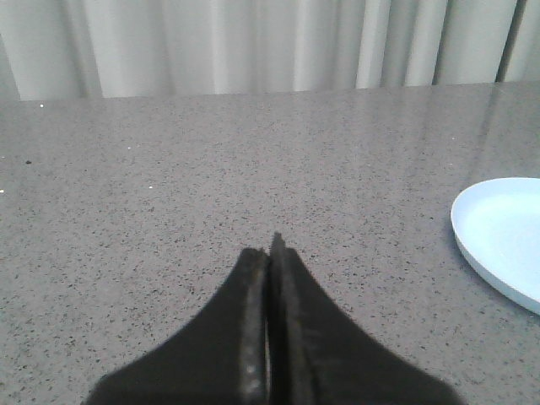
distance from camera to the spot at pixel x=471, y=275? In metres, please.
0.331 m
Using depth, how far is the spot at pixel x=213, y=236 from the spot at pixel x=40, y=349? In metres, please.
0.152 m
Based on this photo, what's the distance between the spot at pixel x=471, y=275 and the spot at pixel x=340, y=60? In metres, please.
0.460 m
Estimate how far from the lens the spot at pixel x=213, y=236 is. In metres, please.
0.373 m
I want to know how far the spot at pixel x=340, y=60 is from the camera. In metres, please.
0.694 m
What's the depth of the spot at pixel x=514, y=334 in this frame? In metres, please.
0.285 m
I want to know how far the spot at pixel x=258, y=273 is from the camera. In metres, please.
0.102 m
